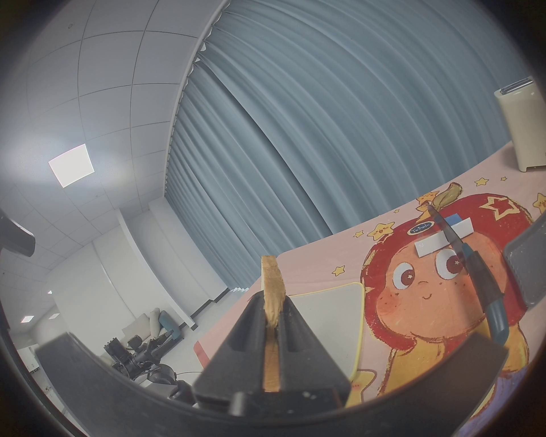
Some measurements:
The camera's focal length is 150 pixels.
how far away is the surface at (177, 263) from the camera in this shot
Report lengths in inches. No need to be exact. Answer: The depth is 117 inches.
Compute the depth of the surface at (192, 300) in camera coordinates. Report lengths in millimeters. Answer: That's 2855 millimeters.
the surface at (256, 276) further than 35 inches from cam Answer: yes
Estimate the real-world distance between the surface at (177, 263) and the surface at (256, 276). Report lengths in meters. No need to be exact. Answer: Best guess: 2.12 meters.
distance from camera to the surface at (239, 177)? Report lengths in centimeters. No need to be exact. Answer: I'd estimate 144 centimeters.
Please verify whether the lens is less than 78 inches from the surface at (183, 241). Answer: no
